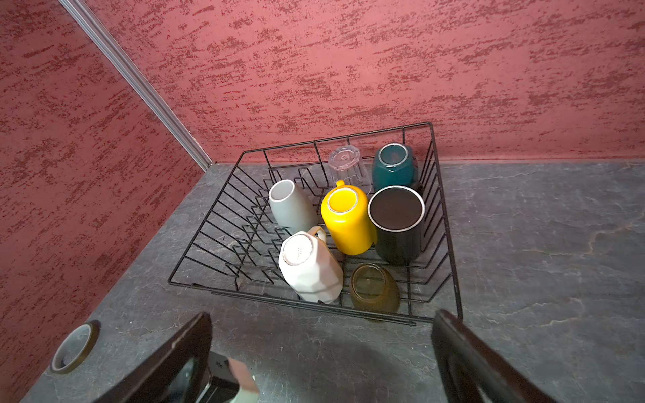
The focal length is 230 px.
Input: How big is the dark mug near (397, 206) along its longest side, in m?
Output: 0.12 metres.
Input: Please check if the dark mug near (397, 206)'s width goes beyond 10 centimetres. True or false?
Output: False.
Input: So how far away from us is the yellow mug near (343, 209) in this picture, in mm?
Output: 357 millimetres.
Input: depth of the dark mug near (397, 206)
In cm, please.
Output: 33 centimetres.
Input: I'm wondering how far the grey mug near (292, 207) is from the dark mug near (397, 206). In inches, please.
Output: 7 inches.
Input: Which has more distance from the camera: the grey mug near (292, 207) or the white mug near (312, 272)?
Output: The grey mug.
